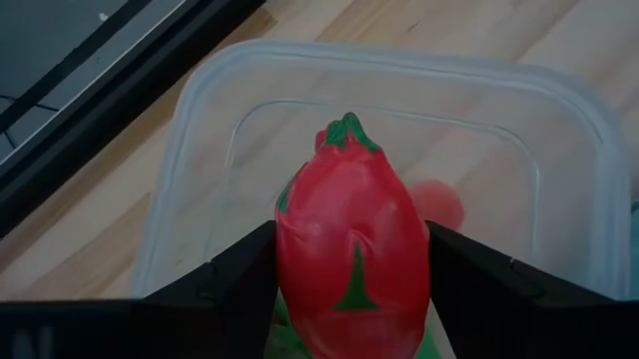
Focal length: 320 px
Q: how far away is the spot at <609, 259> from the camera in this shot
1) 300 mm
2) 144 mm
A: 2)
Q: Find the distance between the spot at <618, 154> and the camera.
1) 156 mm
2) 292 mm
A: 1)
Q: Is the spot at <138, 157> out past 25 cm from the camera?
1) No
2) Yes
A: 1)
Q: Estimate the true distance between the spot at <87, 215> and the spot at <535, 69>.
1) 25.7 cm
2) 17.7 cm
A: 1)
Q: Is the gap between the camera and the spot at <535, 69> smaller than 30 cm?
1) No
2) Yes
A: 2)
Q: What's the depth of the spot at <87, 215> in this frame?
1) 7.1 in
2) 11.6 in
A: 1)
